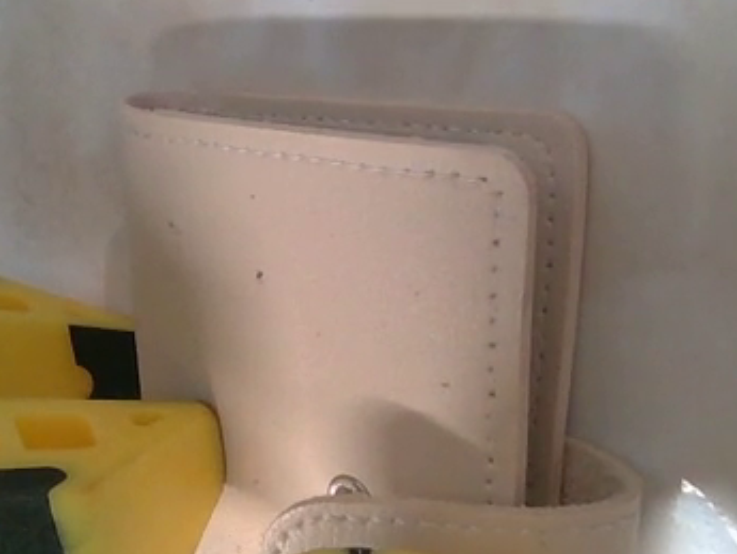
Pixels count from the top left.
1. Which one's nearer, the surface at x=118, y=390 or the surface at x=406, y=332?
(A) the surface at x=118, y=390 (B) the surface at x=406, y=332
(B) the surface at x=406, y=332
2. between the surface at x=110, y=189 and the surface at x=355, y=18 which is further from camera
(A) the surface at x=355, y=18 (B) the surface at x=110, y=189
(B) the surface at x=110, y=189
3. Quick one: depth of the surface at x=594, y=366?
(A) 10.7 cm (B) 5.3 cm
(A) 10.7 cm
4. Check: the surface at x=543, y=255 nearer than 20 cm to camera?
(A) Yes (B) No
(A) Yes
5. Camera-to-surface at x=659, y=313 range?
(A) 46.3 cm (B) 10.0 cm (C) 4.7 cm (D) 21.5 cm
(B) 10.0 cm
